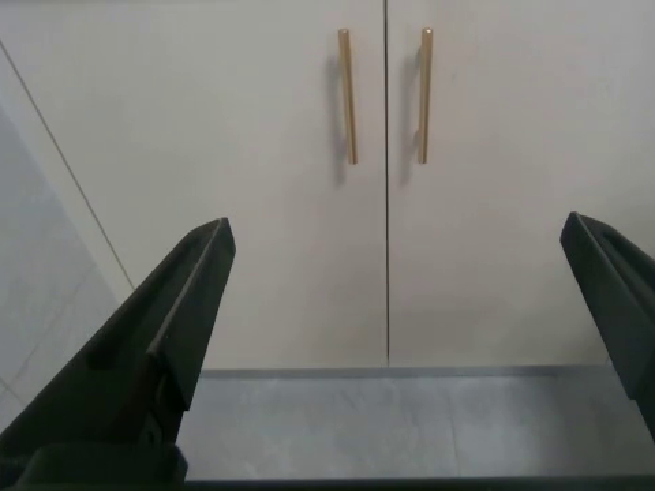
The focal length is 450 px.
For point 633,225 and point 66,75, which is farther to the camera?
point 633,225

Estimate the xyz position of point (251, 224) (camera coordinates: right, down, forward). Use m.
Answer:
(-0.102, -0.029, 0.613)

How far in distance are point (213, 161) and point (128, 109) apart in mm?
104

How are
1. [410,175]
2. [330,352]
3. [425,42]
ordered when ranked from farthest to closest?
[330,352]
[410,175]
[425,42]

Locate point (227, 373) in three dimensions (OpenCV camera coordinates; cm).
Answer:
(-20.8, 26.4, 93.9)

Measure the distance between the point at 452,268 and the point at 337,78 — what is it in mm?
322

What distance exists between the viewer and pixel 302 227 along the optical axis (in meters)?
0.611

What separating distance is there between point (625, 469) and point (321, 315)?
23.87 inches

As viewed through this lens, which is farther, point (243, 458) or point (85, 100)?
point (243, 458)

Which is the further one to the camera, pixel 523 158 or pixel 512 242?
pixel 512 242

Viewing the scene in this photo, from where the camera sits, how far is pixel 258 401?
0.905m

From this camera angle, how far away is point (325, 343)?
0.780m

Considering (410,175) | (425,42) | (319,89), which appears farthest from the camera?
(410,175)

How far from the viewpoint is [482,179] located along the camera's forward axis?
0.539 metres

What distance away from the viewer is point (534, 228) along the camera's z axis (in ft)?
1.918

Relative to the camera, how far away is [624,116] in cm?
47.1

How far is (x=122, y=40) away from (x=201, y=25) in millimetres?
85

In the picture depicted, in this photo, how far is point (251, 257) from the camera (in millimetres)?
654

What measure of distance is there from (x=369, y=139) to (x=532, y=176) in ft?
0.687

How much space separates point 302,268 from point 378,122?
25.5 centimetres

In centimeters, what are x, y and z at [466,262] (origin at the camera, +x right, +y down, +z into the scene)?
(20.1, 2.4, 63.3)

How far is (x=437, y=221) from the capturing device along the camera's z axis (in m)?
0.588

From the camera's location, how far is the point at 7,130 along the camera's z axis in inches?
21.11
